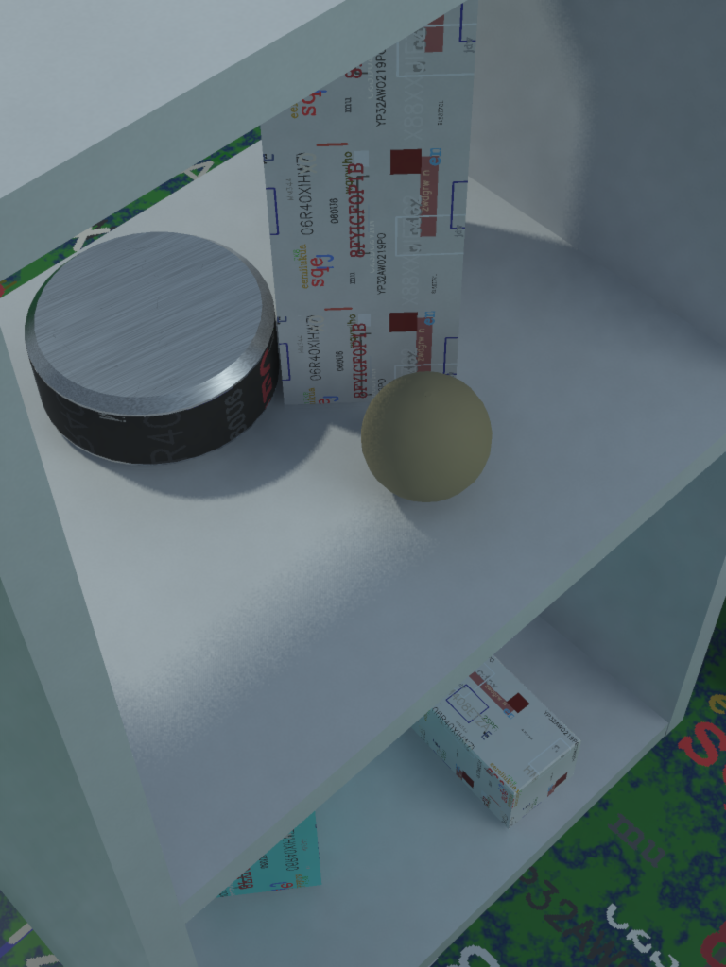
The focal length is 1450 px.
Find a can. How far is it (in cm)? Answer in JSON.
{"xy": [154, 347], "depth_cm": 48.0}
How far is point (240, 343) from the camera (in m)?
0.481
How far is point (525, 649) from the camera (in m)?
0.744
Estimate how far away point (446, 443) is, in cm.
45.3
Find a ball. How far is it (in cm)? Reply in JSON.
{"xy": [426, 436], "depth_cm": 45.2}
